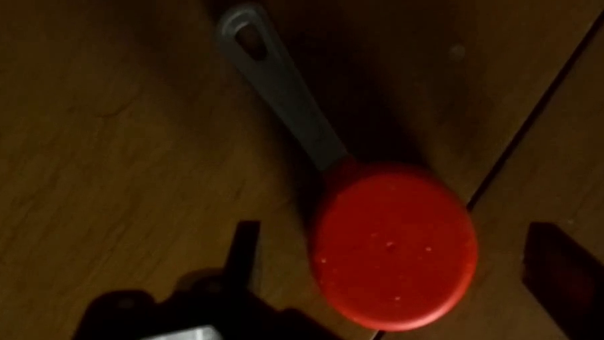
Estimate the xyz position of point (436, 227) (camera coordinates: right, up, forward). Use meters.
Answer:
(0.040, -0.017, 0.144)

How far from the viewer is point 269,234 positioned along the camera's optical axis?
18.5 cm

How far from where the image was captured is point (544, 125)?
180mm

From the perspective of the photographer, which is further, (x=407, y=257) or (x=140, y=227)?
(x=140, y=227)

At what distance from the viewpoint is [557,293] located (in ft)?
0.455

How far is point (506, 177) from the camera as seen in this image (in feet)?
0.594

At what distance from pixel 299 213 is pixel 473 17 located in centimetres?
9.6

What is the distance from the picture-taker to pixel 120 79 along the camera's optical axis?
18.7 cm

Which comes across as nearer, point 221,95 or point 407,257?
point 407,257

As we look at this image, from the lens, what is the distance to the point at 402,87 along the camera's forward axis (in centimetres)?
18.2

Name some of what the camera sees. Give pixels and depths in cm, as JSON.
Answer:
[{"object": "red measuring cup", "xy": [395, 279], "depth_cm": 14.4}, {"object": "table", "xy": [35, 212], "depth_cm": 18.9}]

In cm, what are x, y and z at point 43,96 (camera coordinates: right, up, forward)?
(-9.9, 2.8, 18.8)

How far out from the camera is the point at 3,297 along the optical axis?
190mm

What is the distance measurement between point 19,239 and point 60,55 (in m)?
0.073

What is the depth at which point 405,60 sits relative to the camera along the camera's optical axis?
0.182 metres

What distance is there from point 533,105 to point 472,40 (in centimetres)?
3.3

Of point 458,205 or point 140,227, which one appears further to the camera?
point 140,227
